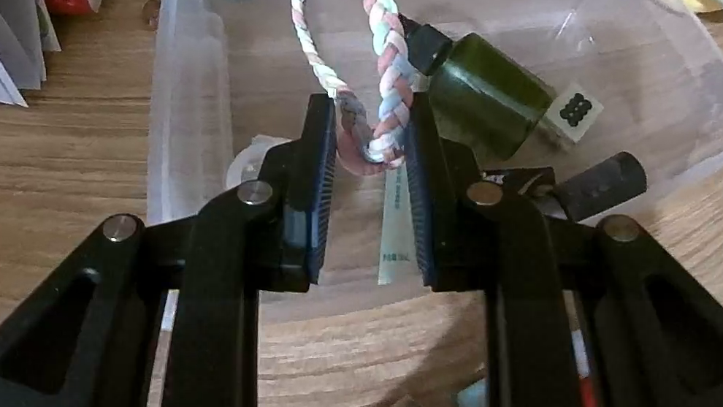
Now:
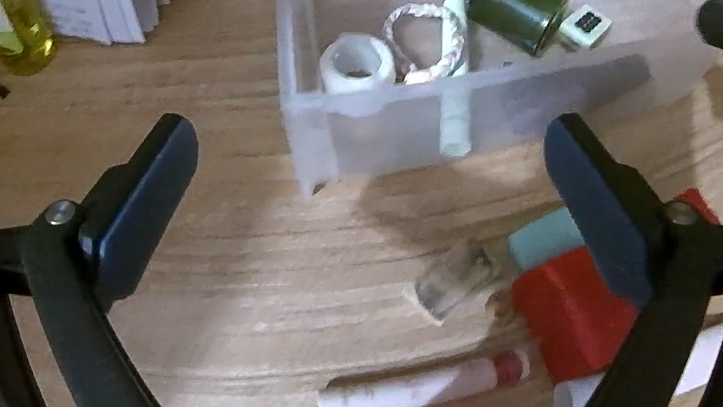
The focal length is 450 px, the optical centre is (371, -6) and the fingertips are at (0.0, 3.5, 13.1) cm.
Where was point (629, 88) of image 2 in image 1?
[620, 200]
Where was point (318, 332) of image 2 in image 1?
out of view
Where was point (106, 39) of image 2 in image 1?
out of view
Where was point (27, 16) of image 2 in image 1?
out of view
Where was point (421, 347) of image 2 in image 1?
out of view
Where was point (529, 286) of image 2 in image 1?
out of view
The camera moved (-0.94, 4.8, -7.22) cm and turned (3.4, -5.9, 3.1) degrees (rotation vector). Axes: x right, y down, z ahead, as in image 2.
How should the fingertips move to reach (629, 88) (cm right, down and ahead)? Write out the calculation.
Same point in image 1: (620, 200)
Lens distortion: too large to triangulate
Estimated depth ≈ 20.8 cm
Right of the camera ≈ 13.8 cm
Down from the camera ≈ 5.0 cm
From the fingertips = (right, down, depth) - fingertips = (13.8, 5.0, 20.8) - (0.0, 3.5, 13.1) = (13.8, 1.5, 7.7) cm
Would closing now pinch that exact spot? no
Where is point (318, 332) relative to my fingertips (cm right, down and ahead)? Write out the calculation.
Same point in image 1: out of view, so can't triangulate
Estimated depth ≈ 14.9 cm
Right of the camera ≈ -2.2 cm
Down from the camera ≈ 14.3 cm
From the fingertips = (right, down, depth) - fingertips = (-2.2, 14.3, 14.9) - (0.0, 3.5, 13.1) = (-2.2, 10.8, 1.8) cm
Would closing now pinch that exact spot? no
